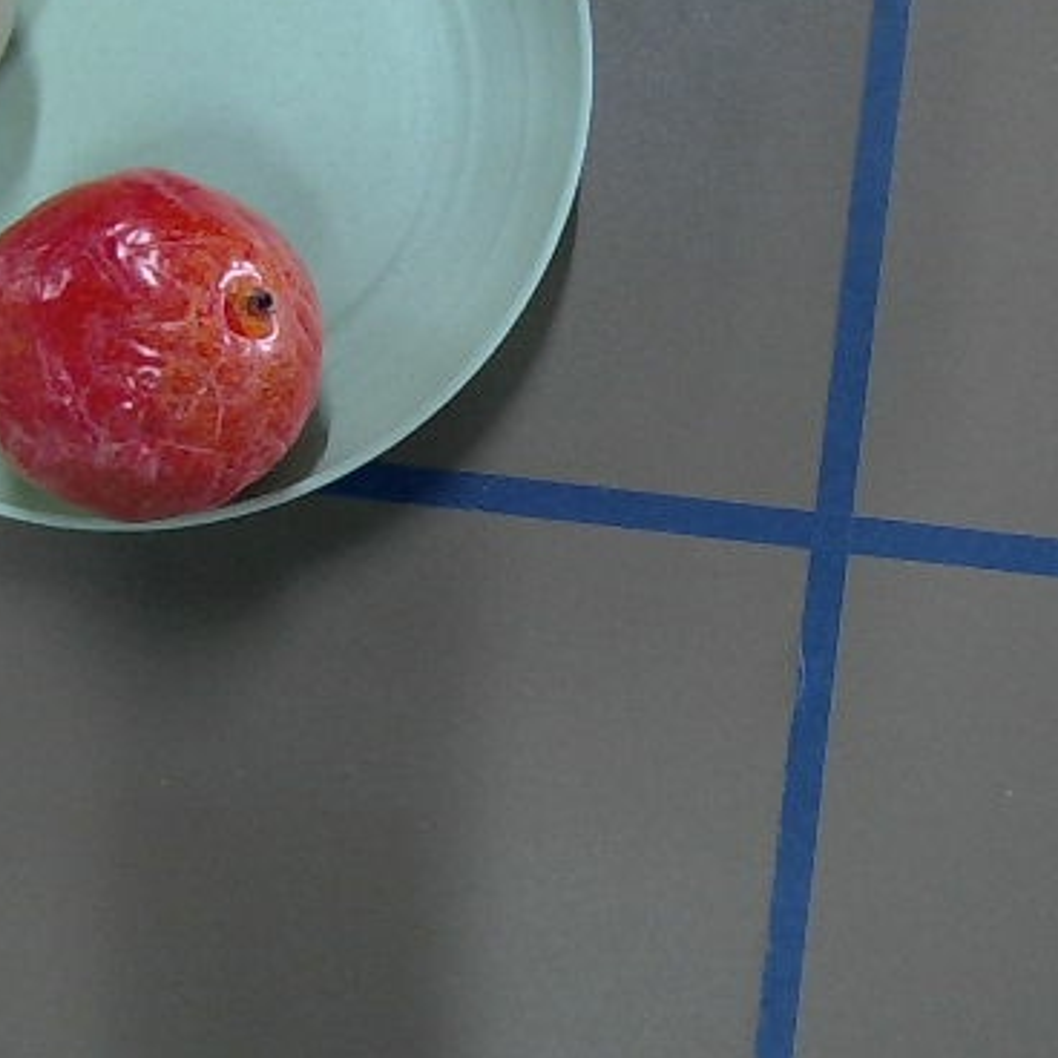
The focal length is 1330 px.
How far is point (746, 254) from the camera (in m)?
0.360
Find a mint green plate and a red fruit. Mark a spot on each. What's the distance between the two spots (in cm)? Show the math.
Mint green plate: pixel (326, 21), depth ≈ 35.6 cm
Red fruit: pixel (139, 326), depth ≈ 28.0 cm
Gap in the image plane ≈ 9.6 cm
Depth gap = 35.6 − 28.0 = 7.6 cm
Straight-line distance = √(gap in the image plane² + depth gap²) = √(9.6² + 7.6²) = 12.2 cm
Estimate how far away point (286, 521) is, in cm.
35.6
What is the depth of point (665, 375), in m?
0.359
